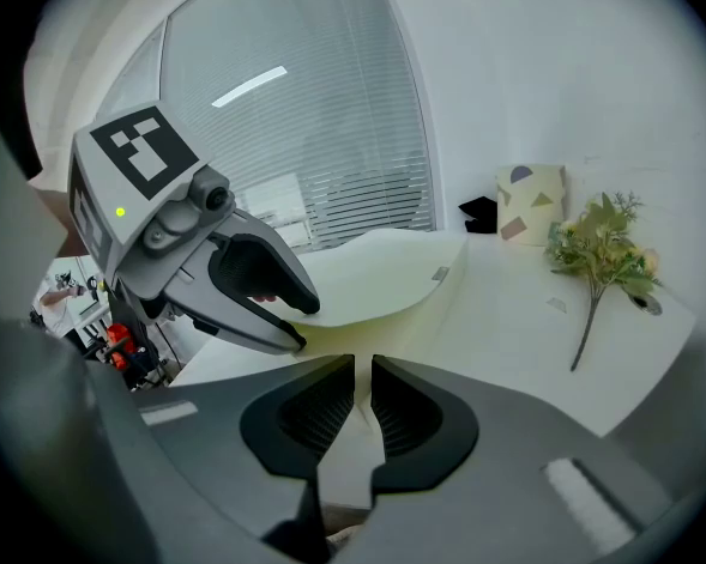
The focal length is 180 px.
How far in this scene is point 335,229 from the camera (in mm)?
630

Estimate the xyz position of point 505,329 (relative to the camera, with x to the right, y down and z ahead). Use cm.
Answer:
(17.3, 5.8, 16.6)

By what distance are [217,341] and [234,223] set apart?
254 millimetres

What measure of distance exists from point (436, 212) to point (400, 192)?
0.136 m

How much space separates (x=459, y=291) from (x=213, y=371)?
38.2 cm

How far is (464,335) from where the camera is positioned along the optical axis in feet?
0.595

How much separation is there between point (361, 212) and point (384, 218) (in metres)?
0.081

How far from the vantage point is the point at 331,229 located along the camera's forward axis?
631 millimetres

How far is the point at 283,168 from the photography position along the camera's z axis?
21.37 inches

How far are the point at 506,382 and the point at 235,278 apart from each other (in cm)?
25.6

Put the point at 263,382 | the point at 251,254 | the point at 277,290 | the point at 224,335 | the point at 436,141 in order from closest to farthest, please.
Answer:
1. the point at 263,382
2. the point at 224,335
3. the point at 251,254
4. the point at 277,290
5. the point at 436,141

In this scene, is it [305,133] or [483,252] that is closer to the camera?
[483,252]

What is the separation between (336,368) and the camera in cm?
9.2

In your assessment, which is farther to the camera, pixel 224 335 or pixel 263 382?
pixel 224 335

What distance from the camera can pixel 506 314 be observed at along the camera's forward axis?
183 millimetres

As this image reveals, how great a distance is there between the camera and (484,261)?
306 millimetres

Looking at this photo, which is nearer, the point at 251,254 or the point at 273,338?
the point at 273,338

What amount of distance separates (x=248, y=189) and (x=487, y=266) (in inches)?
31.01

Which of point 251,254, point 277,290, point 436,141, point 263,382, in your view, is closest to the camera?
point 263,382

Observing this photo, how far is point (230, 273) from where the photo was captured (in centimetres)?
13.7

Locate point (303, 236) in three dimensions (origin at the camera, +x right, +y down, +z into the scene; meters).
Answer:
(-0.187, -0.170, 0.658)

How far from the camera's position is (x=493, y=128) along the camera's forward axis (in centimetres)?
35.0

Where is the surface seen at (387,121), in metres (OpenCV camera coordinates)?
(0.101, -0.498, 0.433)
